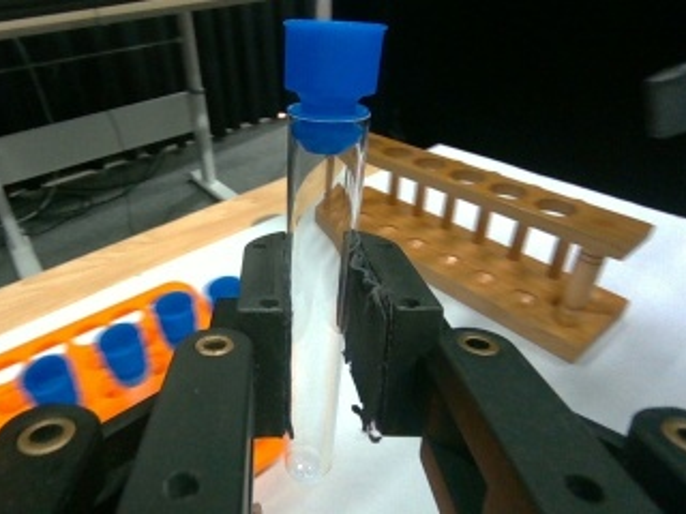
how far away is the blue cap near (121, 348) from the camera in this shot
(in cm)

16.2 cm.

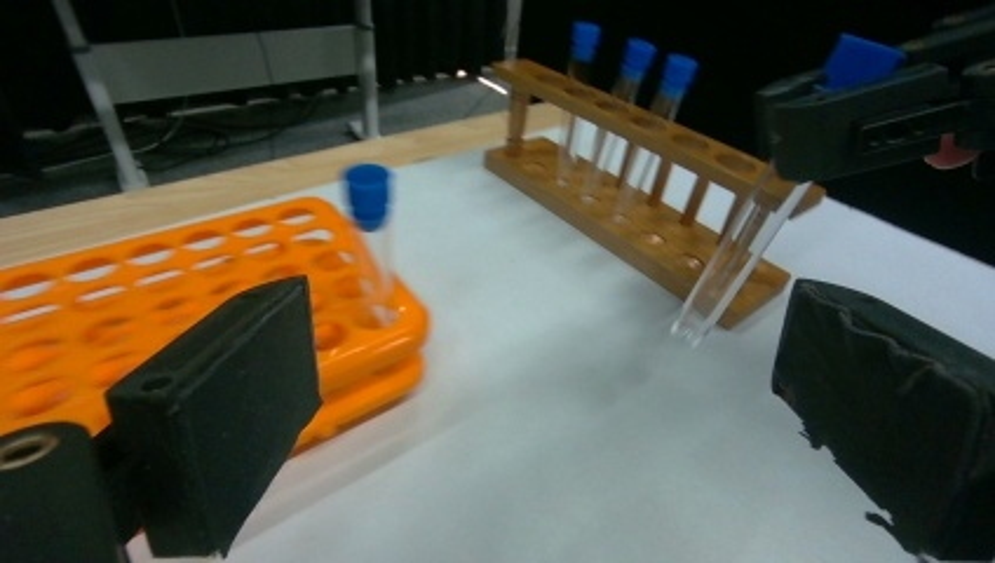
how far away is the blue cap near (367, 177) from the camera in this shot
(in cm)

16.9 cm.

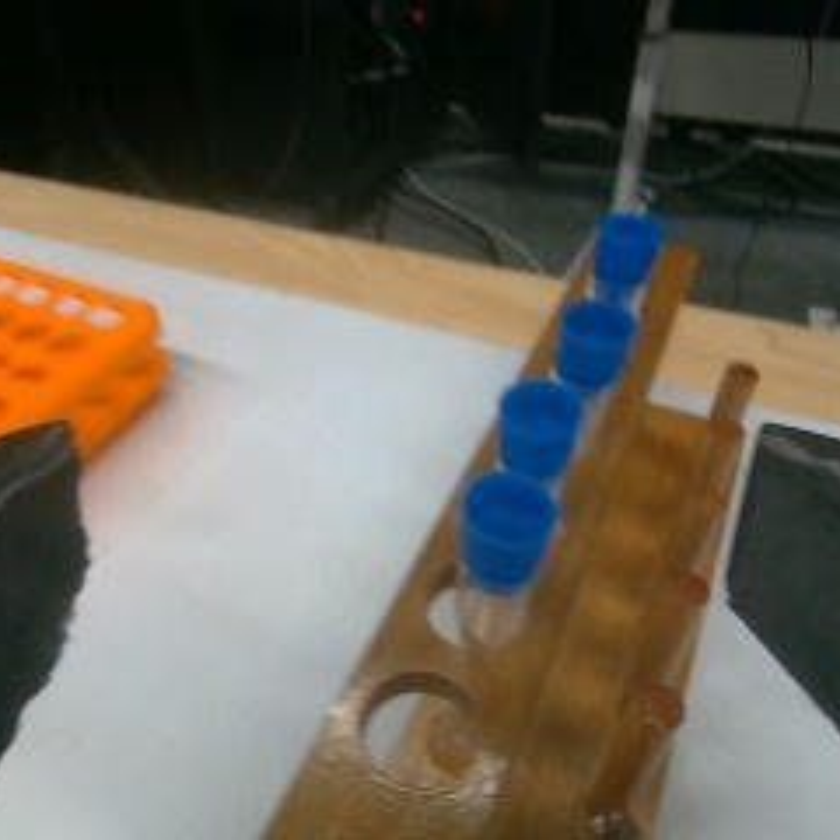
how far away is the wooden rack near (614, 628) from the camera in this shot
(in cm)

23.1 cm.

